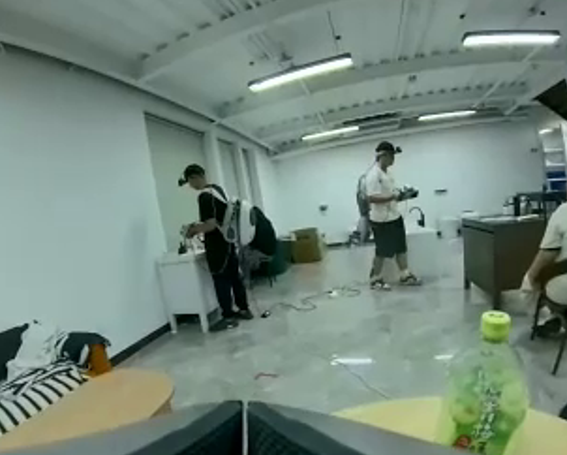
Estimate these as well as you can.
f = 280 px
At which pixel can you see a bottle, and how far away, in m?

(489, 392), 0.23 meters

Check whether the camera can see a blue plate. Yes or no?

No

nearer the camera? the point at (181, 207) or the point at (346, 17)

The point at (346, 17)

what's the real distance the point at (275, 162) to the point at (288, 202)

0.82 meters

